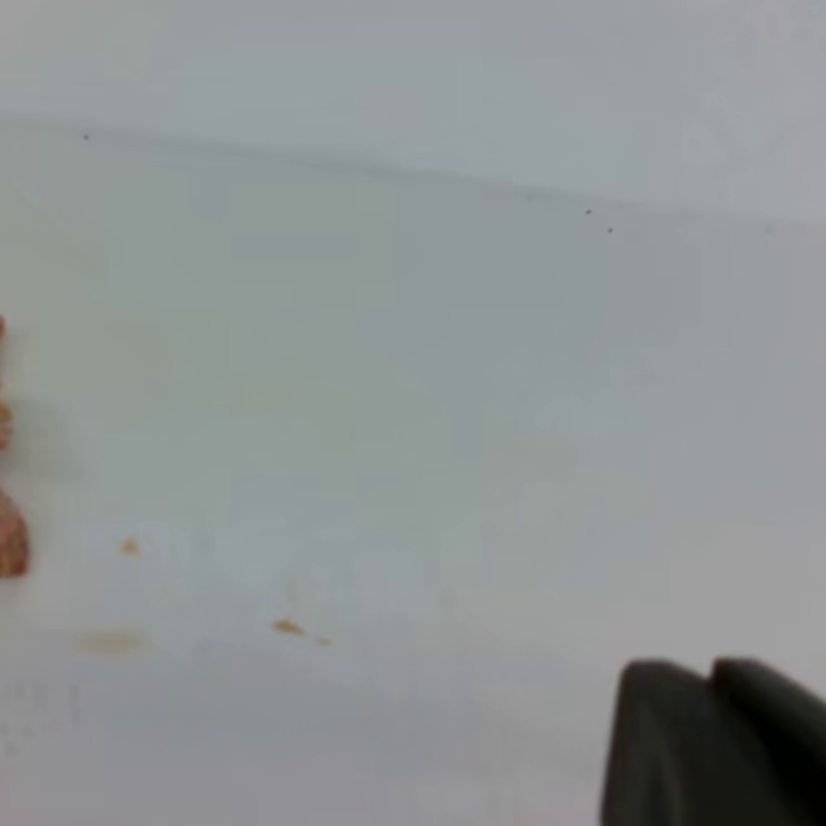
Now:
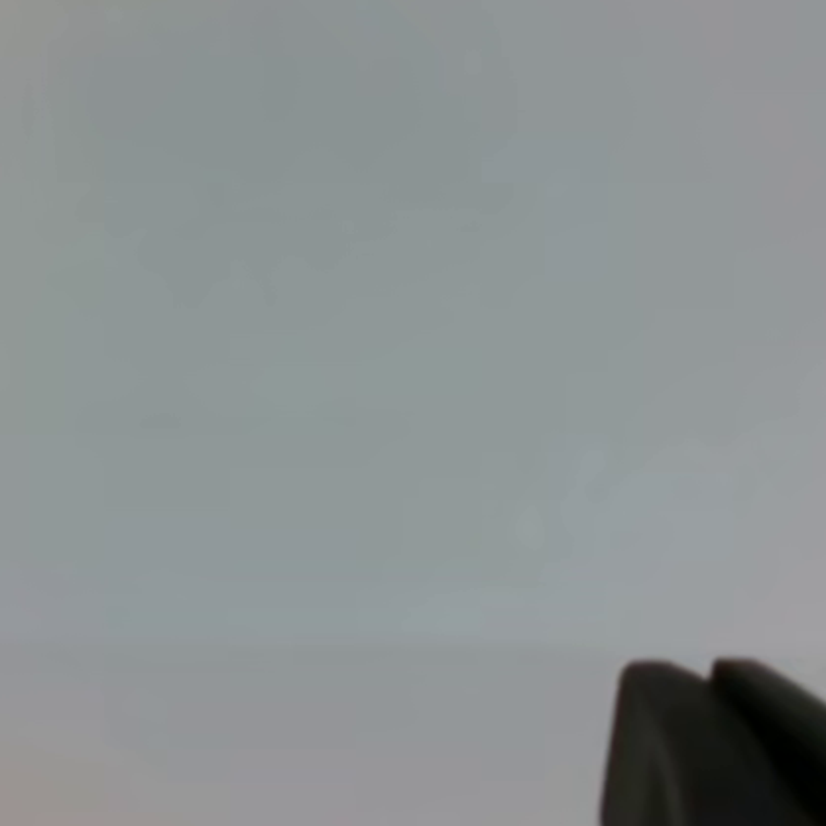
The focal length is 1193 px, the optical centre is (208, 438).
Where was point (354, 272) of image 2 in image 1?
out of view
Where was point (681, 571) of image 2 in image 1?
[718, 124]
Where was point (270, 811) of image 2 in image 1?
[251, 305]
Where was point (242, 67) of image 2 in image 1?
out of view
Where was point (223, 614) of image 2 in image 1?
[224, 112]
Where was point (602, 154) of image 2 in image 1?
out of view
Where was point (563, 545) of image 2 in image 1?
[602, 79]
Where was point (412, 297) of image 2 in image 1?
out of view
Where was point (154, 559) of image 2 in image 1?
[157, 38]
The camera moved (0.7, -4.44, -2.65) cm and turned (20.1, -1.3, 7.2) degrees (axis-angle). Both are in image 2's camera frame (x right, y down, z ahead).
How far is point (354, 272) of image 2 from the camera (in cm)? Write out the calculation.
Same point in image 1: out of view, so can't triangulate
Depth ≈ 59.2 cm
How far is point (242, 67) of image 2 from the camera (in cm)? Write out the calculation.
Same point in image 1: out of view, so can't triangulate
Depth ≈ 55.6 cm
